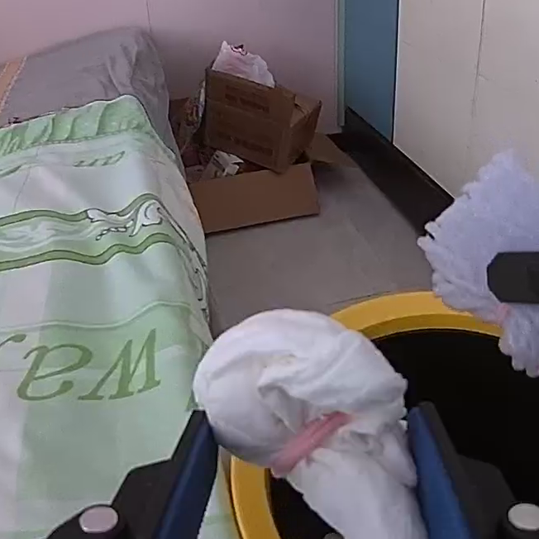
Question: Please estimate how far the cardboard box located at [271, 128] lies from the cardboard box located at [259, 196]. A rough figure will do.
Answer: The distance is about 8 inches.

